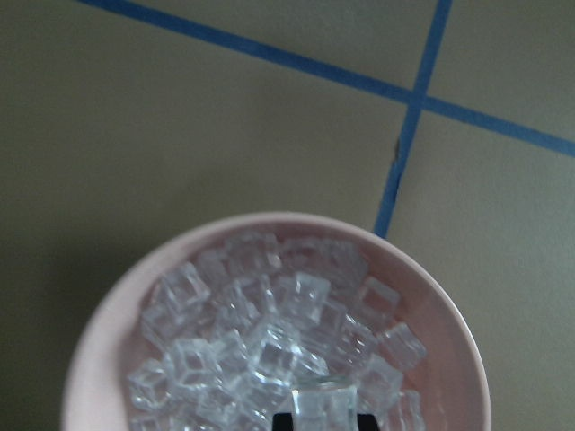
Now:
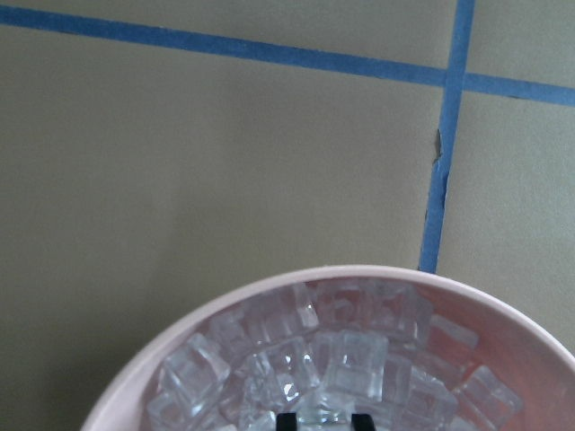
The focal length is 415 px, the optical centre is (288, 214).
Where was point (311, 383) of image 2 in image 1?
[269, 309]
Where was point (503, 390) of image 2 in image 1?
[415, 342]
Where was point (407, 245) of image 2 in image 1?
[361, 227]
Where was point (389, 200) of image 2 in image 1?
[352, 189]
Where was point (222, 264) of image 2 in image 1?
[209, 221]
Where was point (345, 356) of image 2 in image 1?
[297, 293]
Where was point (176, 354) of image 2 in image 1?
[170, 276]
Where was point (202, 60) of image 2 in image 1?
[217, 52]
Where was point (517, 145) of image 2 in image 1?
[459, 160]
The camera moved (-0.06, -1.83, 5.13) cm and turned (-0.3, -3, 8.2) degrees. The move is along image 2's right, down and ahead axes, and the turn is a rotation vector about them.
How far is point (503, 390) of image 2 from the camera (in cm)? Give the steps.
Same point in image 1: (415, 342)
Lens distortion: small
Corrected for the turn = (415, 342) rotated by (0.3, 3, -8.2) degrees = (456, 321)
Shift in y = 321 - 390 = -69 px
Pixels from centre = 321 - 214 = 107 px
Depth = (focal length × move down - pixels from centre × move ahead) / shift = (415 × (-1.83) - 107 × 5.13) / (-69) = (-759.45 - 548.91) / (-69) = -1308.36 / (-69) = 19.0 cm
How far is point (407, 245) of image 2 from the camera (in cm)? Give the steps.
Same point in image 1: (361, 227)
Lens distortion: small
Corrected for the turn = (361, 227) rotated by (0.3, 3, -8.2) degrees = (385, 213)
Shift in y = 213 - 245 = -32 px
Pixels from centre = 213 - 214 = -1 px
Depth = (focal length × move down - pixels from centre × move ahead) / shift = (415 × (-1.83) - (-1) × 5.13) / (-32) = (-759.45 - (-5.13)) / (-32) = -754.32 / (-32) = 23.6 cm
